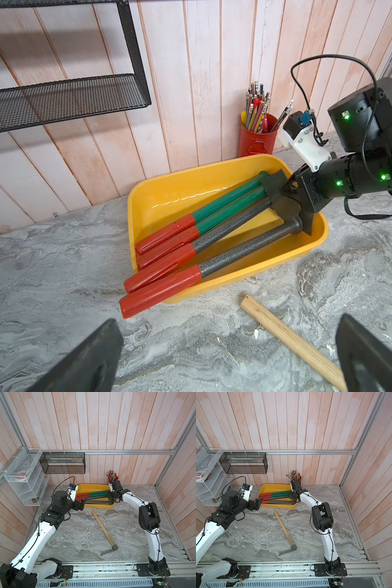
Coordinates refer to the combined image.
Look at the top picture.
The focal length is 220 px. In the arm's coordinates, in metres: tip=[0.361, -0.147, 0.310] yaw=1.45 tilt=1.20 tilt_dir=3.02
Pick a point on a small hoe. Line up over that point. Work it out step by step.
Small hoe: pixel (233, 225)
Spot straight below the gripper: (224, 386)
Error right in the picture: about 0.013 m
Error up in the picture: about 0.212 m
Picture right, in the arm's axes = (cos(yaw), sin(yaw)) = (cos(1.45), sin(1.45)) = (0.121, 0.993)
Picture up, in the arm's axes = (-sin(yaw), cos(yaw)) = (-0.993, 0.121)
Move = error right * picture right + error up * picture up = 0.013 * (0.121, 0.993) + 0.212 * (-0.993, 0.121) = (-0.209, 0.039) m
New position = tip + move = (0.361, -0.147) + (-0.209, 0.039) = (0.152, -0.108) m
Distance to move = sqrt((-0.209)^2 + 0.039^2) = 0.213 m
Lined up before the move (within 0.02 m)? 0.213 >= 0.02, so no
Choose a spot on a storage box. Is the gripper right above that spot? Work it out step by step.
Storage box: pixel (164, 196)
Spot straight below the gripper: (224, 386)
Error right in the picture: about -0.138 m
Error up in the picture: about 0.306 m
Picture right, in the arm's axes = (cos(yaw), sin(yaw)) = (cos(1.45), sin(1.45)) = (0.121, 0.993)
Picture up, in the arm's axes = (-sin(yaw), cos(yaw)) = (-0.993, 0.121)
Move = error right * picture right + error up * picture up = -0.138 * (0.121, 0.993) + 0.306 * (-0.993, 0.121) = (-0.321, -0.100) m
New position = tip + move = (0.361, -0.147) + (-0.321, -0.100) = (0.040, -0.247) m
Distance to move = sqrt((-0.321)^2 + (-0.100)^2) = 0.336 m
Lined up (within 0.02 m)? 0.336 >= 0.02, so no
